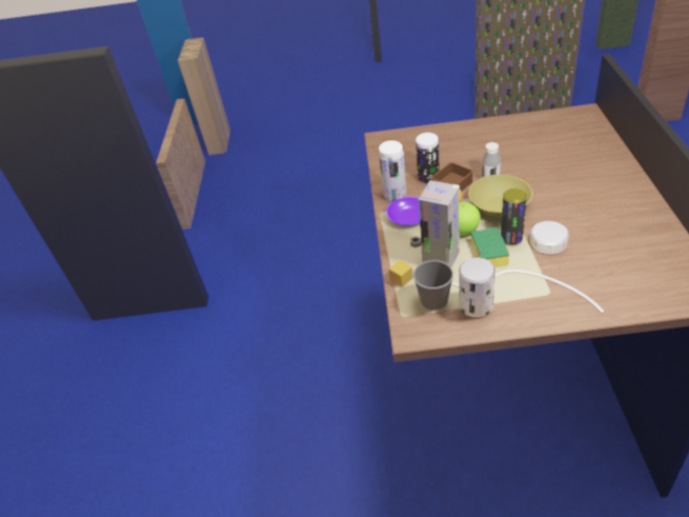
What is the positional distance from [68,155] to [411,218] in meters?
1.195

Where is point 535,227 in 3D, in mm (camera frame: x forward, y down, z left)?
(1423, -71, -448)

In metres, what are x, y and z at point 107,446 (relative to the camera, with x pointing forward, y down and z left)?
(2.116, 0.635, 0.797)

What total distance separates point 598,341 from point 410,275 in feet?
3.429

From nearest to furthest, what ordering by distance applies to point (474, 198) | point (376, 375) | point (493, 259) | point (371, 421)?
point (493, 259)
point (474, 198)
point (371, 421)
point (376, 375)

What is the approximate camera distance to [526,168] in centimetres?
165.4

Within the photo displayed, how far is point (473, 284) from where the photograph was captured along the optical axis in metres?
1.225

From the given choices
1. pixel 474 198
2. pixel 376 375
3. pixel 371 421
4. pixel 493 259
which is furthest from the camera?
pixel 376 375

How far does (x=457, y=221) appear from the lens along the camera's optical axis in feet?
4.473

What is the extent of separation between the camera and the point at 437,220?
4.312 ft

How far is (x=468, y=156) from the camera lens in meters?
1.732

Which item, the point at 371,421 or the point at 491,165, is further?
the point at 371,421

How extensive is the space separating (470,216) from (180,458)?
4.188ft

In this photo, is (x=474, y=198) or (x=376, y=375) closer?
(x=474, y=198)

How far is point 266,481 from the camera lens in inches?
76.38

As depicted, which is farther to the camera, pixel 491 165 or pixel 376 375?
pixel 376 375

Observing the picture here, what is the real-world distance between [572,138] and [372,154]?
573 millimetres

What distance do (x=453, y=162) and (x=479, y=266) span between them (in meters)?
0.496

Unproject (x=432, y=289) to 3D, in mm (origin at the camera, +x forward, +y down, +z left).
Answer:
(1262, 63, -183)

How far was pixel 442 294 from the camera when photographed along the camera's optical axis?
1282mm

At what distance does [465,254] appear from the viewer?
143.9cm

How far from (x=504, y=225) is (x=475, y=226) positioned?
0.234 feet

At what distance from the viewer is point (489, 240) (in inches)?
55.60
